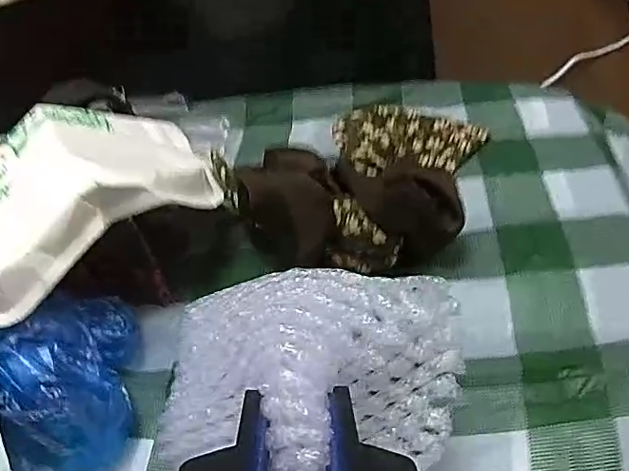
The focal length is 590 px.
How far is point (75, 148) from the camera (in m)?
0.204
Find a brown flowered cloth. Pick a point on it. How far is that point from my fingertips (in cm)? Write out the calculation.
Where the fingertips would meet: pixel (299, 429), depth ≈ 12.9 cm
Brown flowered cloth: pixel (377, 213), depth ≈ 18.7 cm
Ahead = object depth - fingertip depth = 18.7 - 12.9 = 5.8 cm
Right of the fingertips ≈ 2.6 cm
Down from the fingertips ≈ -5.4 cm
Total distance = √(ahead² + right² + down²) = √(5.8² + 2.6² + (-5.4)²) = 8.3 cm
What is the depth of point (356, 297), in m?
0.125
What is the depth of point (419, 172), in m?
0.194
